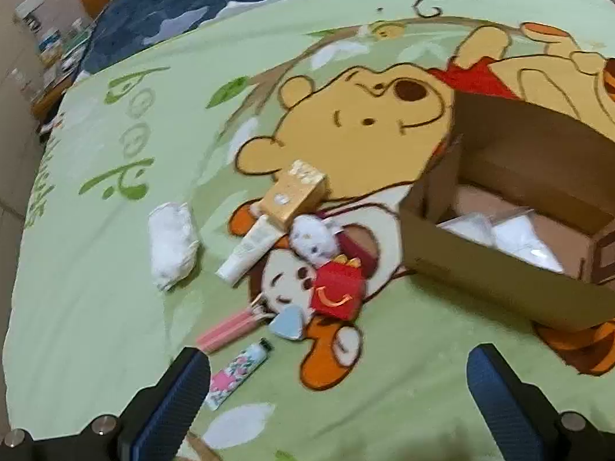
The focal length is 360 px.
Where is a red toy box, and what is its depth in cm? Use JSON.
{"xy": [338, 292], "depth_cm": 38.5}
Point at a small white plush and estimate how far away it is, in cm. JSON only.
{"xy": [315, 238], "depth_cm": 40.8}
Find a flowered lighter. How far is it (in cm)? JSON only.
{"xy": [239, 368], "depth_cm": 39.4}
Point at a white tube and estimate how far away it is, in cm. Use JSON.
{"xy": [251, 249], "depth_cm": 44.6}
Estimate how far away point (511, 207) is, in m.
0.419
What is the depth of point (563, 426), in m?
0.065
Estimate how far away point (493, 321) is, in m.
0.378
